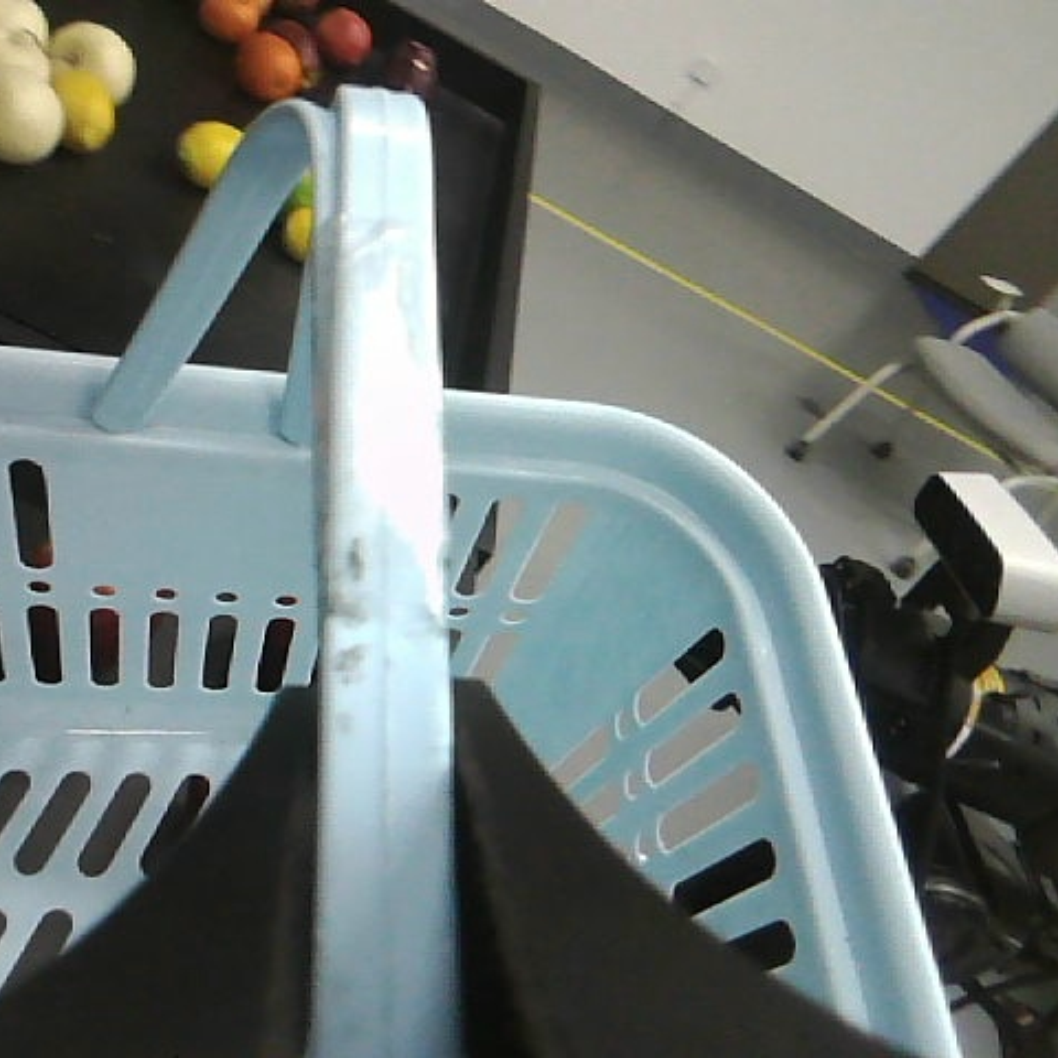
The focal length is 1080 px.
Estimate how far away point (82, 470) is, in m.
0.258
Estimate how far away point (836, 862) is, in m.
0.218
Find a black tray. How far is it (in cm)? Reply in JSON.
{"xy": [62, 254], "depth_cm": 86.6}
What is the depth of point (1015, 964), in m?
0.464
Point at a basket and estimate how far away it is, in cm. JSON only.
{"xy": [3, 629], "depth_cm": 31.0}
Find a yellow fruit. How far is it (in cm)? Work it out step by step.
Pixel: (87, 100)
Edge pixels: (78, 68), (93, 151)
Span in pixels = sqrt((93 - 78)**2 + (151 - 68)**2) = 84 px
Real span ~ 7.5 cm
Depth = focal length * real span / span in pixels = 1080 * 7.5 / 84 = 96.4 cm
